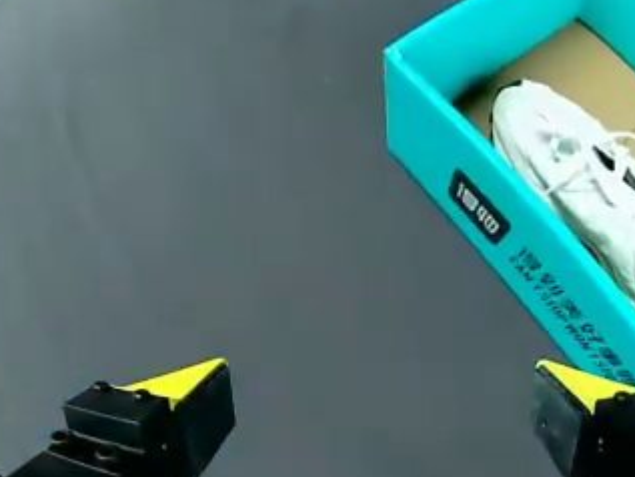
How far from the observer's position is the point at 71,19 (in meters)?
0.54

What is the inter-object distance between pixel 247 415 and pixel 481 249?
9.79 inches

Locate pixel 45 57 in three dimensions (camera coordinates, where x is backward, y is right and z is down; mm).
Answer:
(-530, -454, -276)

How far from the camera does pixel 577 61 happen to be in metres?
0.36

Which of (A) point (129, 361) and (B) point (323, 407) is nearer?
(B) point (323, 407)

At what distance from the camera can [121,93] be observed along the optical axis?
0.47 metres

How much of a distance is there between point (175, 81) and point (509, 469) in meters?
0.53

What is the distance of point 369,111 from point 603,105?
0.823 feet

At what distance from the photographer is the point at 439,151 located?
11.05 inches

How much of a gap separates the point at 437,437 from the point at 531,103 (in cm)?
29.1

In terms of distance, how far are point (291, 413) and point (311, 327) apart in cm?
7.8

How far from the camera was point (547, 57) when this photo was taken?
1.225 ft

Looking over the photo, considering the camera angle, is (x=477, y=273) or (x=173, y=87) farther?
(x=173, y=87)

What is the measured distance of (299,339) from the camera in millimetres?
355

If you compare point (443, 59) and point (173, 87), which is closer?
point (443, 59)

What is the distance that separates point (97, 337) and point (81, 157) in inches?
8.48

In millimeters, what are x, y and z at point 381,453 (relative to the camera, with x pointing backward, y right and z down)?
(-318, 48, 182)

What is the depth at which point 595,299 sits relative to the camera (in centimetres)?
20.8

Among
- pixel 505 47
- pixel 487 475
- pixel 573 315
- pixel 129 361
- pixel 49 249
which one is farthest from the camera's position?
pixel 49 249

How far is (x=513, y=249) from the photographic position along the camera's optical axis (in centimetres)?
27.4

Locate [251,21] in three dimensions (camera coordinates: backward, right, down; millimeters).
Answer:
(-457, -88, -259)

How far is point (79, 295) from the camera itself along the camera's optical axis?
406 mm

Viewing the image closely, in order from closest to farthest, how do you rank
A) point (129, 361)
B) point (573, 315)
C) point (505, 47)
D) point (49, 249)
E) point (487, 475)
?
1. point (573, 315)
2. point (487, 475)
3. point (505, 47)
4. point (129, 361)
5. point (49, 249)
